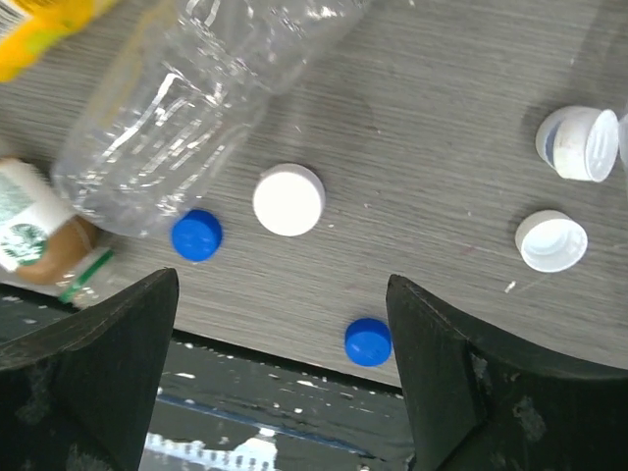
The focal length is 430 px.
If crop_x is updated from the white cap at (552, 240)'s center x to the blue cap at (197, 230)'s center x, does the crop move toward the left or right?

Left

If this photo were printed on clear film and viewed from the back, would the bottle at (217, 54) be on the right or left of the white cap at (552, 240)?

Right

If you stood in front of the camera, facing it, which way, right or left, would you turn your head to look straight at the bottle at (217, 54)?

Right

